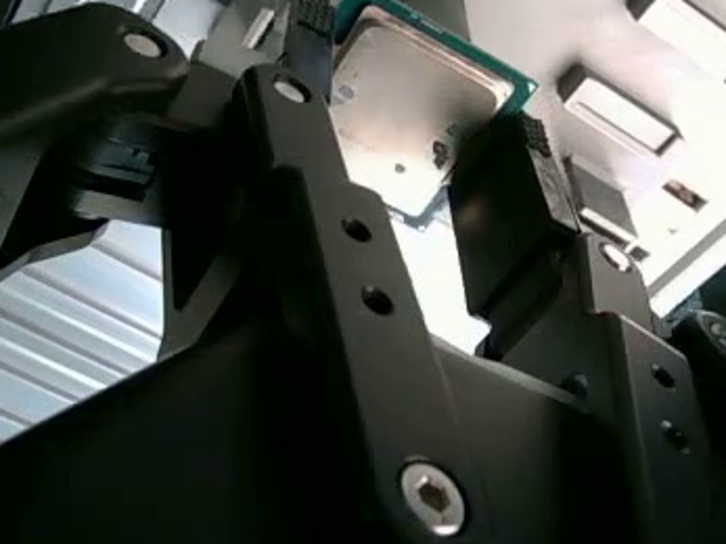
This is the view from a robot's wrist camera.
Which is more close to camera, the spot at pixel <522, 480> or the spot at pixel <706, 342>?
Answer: spot at pixel <522, 480>
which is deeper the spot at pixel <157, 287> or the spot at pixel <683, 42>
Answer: spot at pixel <157, 287>
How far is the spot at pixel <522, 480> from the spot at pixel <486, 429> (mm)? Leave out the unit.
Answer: 6
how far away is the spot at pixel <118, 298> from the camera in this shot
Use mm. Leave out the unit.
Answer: 463
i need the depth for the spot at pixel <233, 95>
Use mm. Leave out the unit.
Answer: 110
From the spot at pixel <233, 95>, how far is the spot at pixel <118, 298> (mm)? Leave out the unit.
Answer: 374
